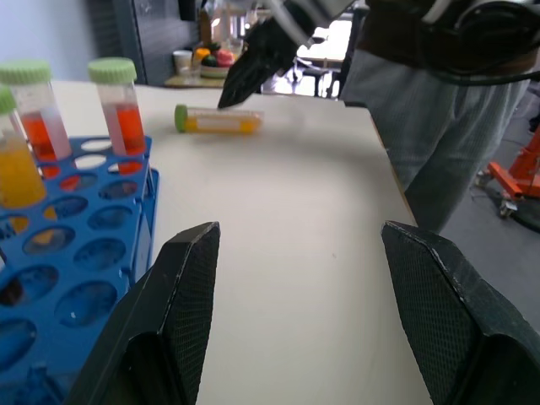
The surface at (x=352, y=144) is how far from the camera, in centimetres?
43.1 centimeters from the camera.
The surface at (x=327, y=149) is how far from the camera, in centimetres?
41.7 centimeters from the camera.
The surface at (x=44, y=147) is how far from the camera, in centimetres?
28.3 centimeters from the camera.
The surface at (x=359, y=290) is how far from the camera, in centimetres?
23.6 centimeters from the camera.
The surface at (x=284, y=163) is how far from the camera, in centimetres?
38.5 centimeters from the camera.
